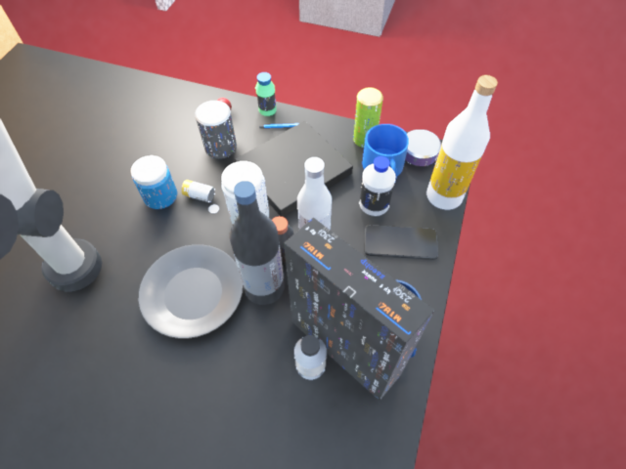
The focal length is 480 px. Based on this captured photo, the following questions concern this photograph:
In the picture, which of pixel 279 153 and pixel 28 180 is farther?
pixel 279 153

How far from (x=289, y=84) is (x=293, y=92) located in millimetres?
57

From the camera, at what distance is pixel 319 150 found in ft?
3.45

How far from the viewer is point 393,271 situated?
0.92 meters

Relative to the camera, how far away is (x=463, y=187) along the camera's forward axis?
0.94 meters

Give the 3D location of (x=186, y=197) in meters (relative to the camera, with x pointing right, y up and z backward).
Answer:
(-0.271, 0.078, -1.018)

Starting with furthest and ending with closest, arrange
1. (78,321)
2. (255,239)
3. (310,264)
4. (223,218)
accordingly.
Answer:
(223,218), (78,321), (255,239), (310,264)

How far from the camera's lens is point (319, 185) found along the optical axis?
2.585ft

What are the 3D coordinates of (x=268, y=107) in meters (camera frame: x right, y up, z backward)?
(-0.105, 0.300, -1.129)

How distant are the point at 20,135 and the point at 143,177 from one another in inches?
16.67

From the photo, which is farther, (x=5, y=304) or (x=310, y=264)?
(x=5, y=304)

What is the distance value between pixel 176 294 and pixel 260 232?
280mm

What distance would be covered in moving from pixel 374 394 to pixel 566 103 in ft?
6.10

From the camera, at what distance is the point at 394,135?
1041 mm

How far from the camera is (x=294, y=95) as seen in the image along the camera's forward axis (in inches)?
83.87

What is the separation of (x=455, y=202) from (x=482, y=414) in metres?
0.75

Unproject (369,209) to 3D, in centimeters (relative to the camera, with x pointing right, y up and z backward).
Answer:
(11.6, 5.1, -97.8)

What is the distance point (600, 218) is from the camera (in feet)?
5.79

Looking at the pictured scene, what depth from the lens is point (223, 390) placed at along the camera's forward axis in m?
0.80

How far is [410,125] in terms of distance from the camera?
6.648 feet

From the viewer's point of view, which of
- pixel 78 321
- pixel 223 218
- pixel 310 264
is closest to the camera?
pixel 310 264

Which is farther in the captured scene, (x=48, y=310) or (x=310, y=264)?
(x=48, y=310)

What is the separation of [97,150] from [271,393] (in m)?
0.69
